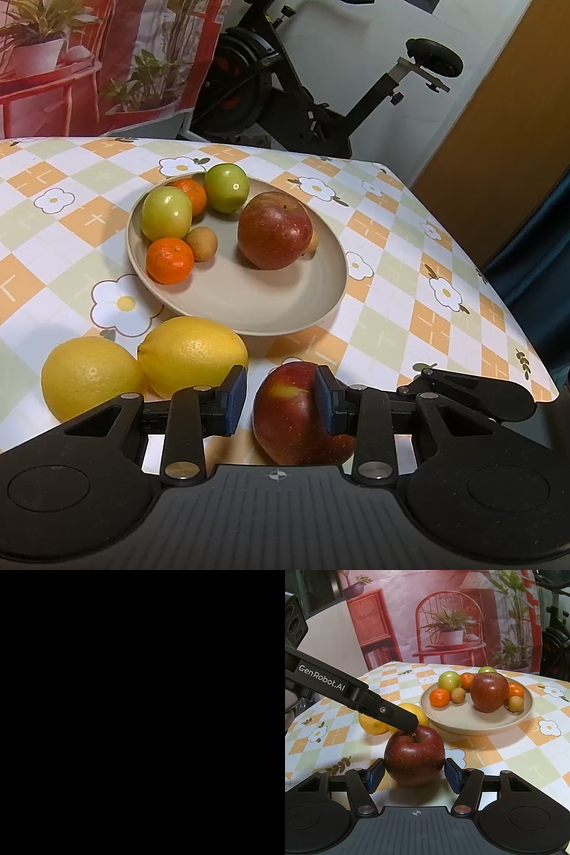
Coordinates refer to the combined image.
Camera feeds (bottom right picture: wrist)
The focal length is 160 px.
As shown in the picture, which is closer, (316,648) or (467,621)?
(467,621)

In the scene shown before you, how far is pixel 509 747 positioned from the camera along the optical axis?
19.1cm

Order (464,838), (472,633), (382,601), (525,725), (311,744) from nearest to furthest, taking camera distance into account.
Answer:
1. (464,838)
2. (525,725)
3. (311,744)
4. (382,601)
5. (472,633)

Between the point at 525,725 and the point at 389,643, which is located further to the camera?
the point at 389,643

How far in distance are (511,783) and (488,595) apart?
1064 mm

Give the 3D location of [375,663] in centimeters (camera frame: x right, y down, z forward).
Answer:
(-29.2, -29.1, 88.6)

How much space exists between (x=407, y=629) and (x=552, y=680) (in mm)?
753

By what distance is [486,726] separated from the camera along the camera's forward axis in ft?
0.748

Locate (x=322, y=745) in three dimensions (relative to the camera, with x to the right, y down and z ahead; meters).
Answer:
(-0.199, 0.062, 0.263)

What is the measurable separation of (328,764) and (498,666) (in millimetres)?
1089

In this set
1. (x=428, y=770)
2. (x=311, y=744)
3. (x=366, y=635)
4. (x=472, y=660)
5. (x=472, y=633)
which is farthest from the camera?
(x=472, y=660)

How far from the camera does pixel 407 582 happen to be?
0.677 m

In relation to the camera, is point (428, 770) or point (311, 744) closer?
point (428, 770)

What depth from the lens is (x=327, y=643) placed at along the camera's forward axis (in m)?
1.025

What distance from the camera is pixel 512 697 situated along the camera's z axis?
0.778 feet

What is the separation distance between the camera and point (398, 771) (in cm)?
12.2

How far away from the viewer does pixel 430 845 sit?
36 millimetres

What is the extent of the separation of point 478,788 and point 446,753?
0.132m

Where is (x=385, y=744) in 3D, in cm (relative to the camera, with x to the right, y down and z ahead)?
(-6.4, 4.9, 24.0)

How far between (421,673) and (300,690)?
1.319 ft

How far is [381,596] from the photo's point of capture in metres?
0.695

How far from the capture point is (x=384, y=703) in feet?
0.429

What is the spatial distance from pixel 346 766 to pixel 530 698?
0.309m
